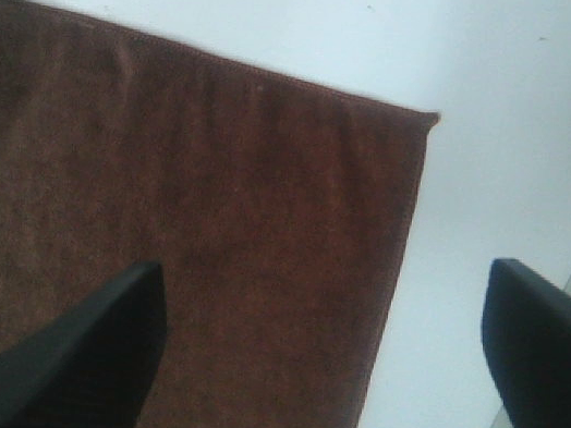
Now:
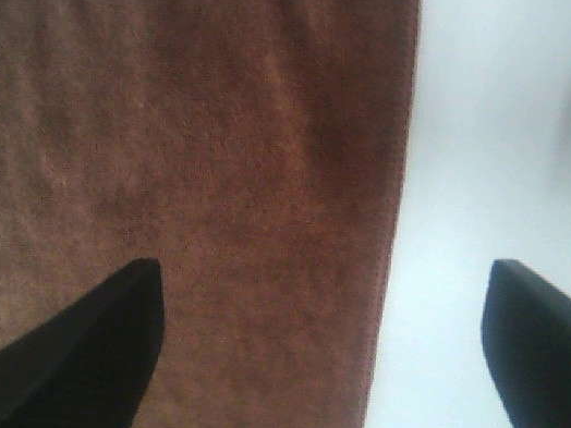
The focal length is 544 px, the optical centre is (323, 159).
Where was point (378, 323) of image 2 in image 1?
[375, 363]
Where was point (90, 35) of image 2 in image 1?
[211, 141]
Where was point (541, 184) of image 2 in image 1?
[490, 271]
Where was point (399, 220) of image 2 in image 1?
[398, 287]
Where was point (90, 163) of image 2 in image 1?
[187, 225]
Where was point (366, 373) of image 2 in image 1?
[361, 401]
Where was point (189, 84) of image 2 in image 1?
[272, 180]
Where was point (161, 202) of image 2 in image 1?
[233, 258]
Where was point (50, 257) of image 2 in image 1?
hidden
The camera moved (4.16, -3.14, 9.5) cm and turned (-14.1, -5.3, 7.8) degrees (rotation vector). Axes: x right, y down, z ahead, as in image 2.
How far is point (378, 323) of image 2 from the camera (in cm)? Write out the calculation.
Same point in image 1: (375, 363)
Lens distortion: small
Without the rotation = (375, 363) rotated by (14.1, 5.3, -7.8) degrees = (439, 211)
Disparity in y = 211 - 323 = -112 px
Pixels from centre = 211 - 159 = 52 px
Depth = (focal length · move down - pixels from centre · move ahead) / disparity = (544 · (-3.14) - 52 · 9.5) / (-112) = (-1708.16 - 494) / (-112) = -2202.16 / (-112) = 19.7 cm
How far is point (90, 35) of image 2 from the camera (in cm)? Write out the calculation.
Same point in image 1: (211, 141)
Lens distortion: small
Without the rotation = (211, 141) rotated by (14.1, 5.3, -7.8) degrees = (249, 17)
Disparity in x = 249 - 90 = 159 px
Pixels from centre = 249 - 323 = -74 px
Depth = (focal length · move right - pixels from centre · move ahead) / disparity = (544 · 4.16 - (-74) · 9.5) / 159 = (2263.04 - (-703)) / 159 = 2966.04 / 159 = 18.7 cm
